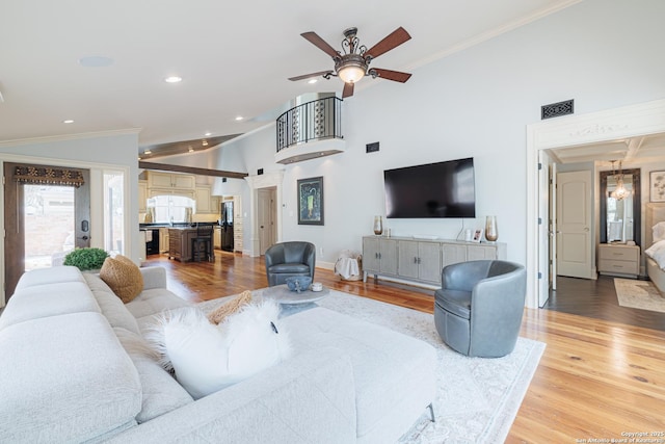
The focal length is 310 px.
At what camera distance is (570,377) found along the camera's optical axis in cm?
225

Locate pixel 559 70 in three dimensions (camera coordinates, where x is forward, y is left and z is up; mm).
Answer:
(3582, -2657, 1776)

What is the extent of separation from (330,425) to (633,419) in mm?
2002

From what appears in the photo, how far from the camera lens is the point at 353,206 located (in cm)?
601

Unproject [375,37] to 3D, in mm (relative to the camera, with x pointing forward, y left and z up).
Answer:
(3623, -511, 2177)

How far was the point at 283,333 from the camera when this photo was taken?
4.04ft

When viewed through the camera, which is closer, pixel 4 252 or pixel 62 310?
pixel 62 310

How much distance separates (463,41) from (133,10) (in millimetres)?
3987

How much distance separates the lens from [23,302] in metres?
1.44

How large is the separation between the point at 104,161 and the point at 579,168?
329 inches

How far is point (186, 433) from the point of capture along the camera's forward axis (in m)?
0.71

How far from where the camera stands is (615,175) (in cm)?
609

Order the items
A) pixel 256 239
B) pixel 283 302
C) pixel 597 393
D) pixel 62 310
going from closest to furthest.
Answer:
1. pixel 62 310
2. pixel 597 393
3. pixel 283 302
4. pixel 256 239

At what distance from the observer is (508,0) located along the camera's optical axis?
133 inches

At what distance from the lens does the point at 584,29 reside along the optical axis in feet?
11.2

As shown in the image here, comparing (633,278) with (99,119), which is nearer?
(99,119)

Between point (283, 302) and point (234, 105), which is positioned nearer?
point (283, 302)

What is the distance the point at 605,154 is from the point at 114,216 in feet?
27.0

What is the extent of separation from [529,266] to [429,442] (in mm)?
3064

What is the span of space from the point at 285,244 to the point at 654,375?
13.8 feet

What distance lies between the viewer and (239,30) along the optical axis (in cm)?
278

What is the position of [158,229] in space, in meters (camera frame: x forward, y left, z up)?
(9.71, 5.52, -0.23)

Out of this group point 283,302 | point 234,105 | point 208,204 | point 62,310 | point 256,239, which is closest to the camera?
point 62,310
